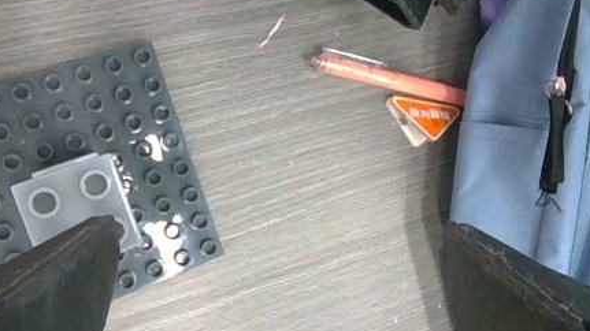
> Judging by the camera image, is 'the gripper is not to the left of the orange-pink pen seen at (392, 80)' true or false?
false
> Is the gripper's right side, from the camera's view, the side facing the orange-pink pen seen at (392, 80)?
yes
